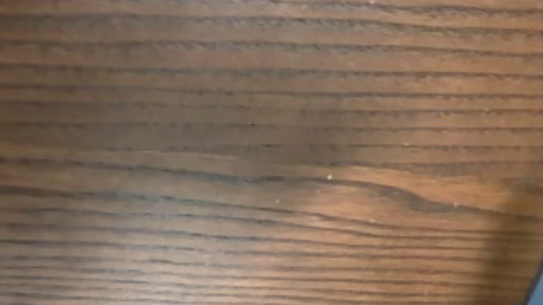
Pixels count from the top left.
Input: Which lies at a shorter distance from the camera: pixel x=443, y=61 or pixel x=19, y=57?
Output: Should be pixel x=19, y=57.
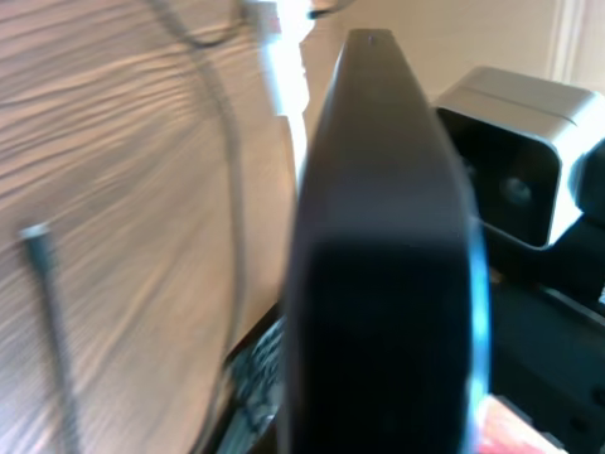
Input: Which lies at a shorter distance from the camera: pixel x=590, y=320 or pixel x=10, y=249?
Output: Should be pixel x=590, y=320.
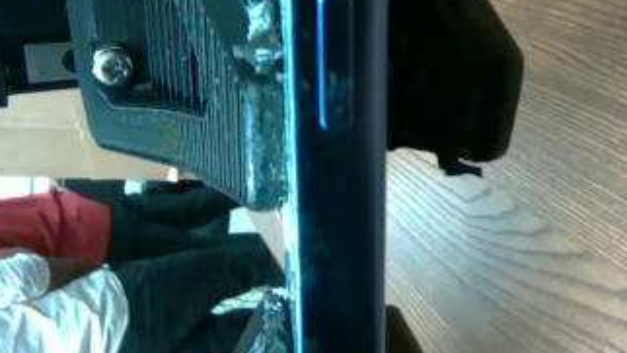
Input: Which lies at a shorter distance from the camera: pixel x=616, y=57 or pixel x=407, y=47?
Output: Should be pixel x=407, y=47.
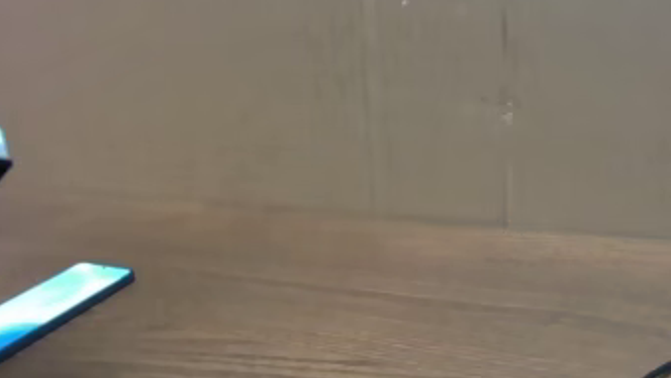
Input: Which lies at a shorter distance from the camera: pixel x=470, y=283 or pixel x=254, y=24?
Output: Should be pixel x=470, y=283.
